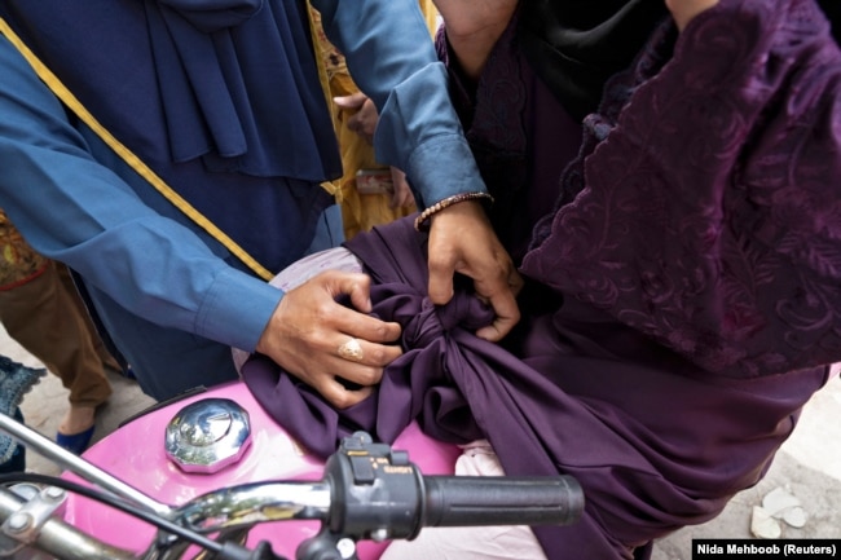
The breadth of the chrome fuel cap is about 2.9 inches.
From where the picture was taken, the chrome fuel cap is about 26.1 inches away.
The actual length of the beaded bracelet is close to 3.0 inches.
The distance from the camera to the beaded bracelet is 30.0 inches.
